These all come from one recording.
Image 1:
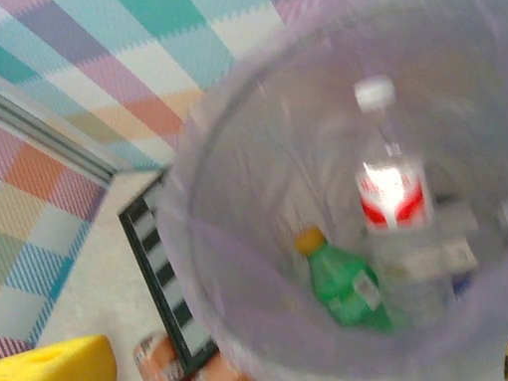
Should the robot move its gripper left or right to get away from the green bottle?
left
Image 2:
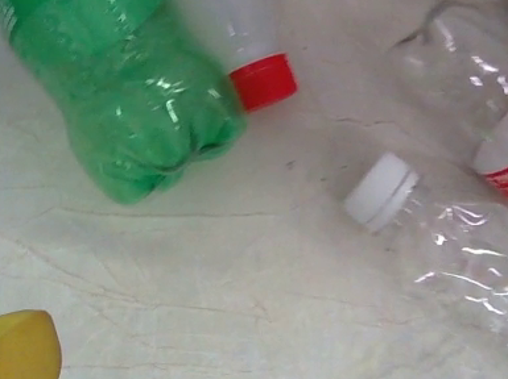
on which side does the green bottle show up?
left
